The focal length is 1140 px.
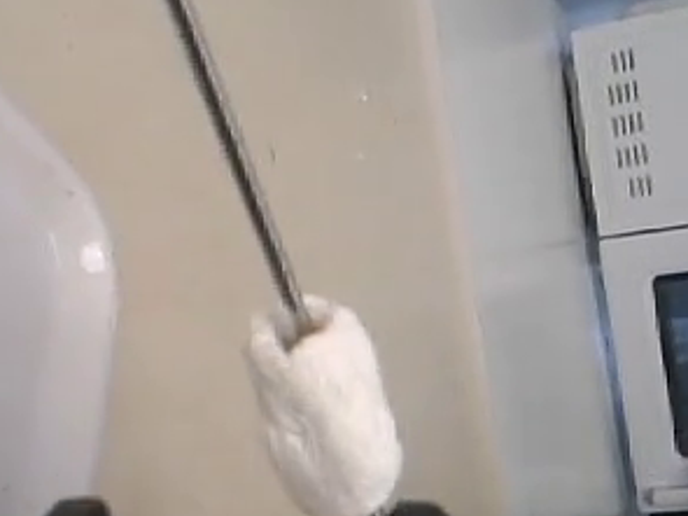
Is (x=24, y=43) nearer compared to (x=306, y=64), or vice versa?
(x=24, y=43)

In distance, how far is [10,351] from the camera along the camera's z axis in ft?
0.924

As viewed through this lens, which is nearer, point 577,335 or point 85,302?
point 85,302

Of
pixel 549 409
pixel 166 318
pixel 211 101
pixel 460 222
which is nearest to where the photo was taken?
pixel 166 318

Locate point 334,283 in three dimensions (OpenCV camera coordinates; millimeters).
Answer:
(-5, 12, 544)

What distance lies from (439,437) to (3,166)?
42.7 centimetres

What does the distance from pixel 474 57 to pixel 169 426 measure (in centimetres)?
62.2

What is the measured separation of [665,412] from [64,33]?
3.917 ft

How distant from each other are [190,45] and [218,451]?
0.491 feet

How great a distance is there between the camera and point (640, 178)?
142.6cm

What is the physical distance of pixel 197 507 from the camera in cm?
36.8

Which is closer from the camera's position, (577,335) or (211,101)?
(211,101)

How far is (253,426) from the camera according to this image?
42.3 centimetres

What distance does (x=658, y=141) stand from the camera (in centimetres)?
141.7

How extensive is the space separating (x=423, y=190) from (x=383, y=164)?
3.33 inches

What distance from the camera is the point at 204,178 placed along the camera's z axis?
0.419 metres

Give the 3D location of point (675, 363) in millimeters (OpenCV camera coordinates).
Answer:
(390, 125, 1407)

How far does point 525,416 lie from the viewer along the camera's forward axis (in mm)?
914

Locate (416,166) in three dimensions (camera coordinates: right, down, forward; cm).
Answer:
(4.5, -5.8, 73.7)

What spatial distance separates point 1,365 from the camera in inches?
10.92

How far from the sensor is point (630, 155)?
142.8cm

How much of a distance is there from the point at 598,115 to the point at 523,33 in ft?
0.880

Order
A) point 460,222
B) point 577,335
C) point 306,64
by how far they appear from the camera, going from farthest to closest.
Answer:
1. point 577,335
2. point 460,222
3. point 306,64
